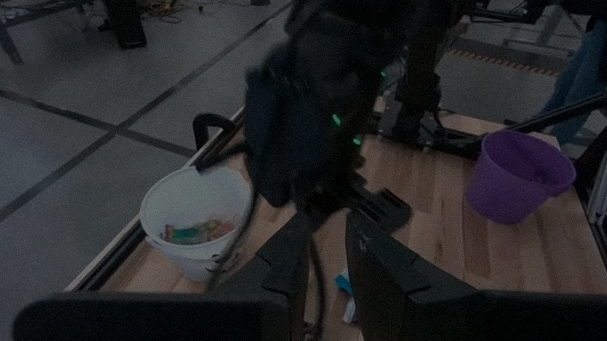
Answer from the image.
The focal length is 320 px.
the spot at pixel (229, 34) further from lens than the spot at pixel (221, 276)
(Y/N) Y
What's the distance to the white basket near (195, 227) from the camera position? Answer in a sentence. The depth at the white basket near (195, 227) is 0.49 m.
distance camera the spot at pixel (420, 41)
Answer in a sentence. The spot at pixel (420, 41) appears at a camera distance of 0.52 m.
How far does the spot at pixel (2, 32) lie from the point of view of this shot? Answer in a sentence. The estimated depth of the spot at pixel (2, 32) from the camera is 2.64 m.
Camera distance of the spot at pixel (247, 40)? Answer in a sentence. The estimated depth of the spot at pixel (247, 40) from the camera is 3.40 m.
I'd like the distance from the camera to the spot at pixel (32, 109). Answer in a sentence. The photo places the spot at pixel (32, 109) at a depth of 2.27 m.
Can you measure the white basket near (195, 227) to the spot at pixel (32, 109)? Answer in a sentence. The straight-line distance between the white basket near (195, 227) and the spot at pixel (32, 109) is 2.59 m.
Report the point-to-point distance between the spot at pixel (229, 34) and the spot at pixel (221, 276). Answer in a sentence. Taking depth into account, the spot at pixel (229, 34) and the spot at pixel (221, 276) are 3.50 m apart.
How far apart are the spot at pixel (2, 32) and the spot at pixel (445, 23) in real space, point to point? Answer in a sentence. The spot at pixel (2, 32) and the spot at pixel (445, 23) are 3.61 m apart.
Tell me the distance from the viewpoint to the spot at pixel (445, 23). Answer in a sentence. The distance between the lens and the spot at pixel (445, 23) is 0.42 m.
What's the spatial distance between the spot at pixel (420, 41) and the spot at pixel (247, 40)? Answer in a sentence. In the real scene, the spot at pixel (420, 41) and the spot at pixel (247, 40) are separated by 3.21 m, point to point.
